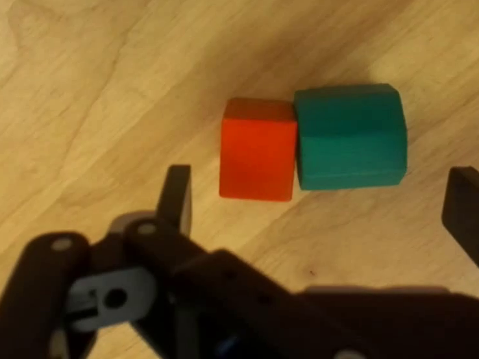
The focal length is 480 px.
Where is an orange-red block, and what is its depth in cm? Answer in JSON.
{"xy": [257, 160], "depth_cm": 17.6}
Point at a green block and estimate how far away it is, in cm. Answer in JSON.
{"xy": [350, 142], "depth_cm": 16.9}
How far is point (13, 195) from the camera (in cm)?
22.6
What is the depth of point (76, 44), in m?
0.203
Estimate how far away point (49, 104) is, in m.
0.212
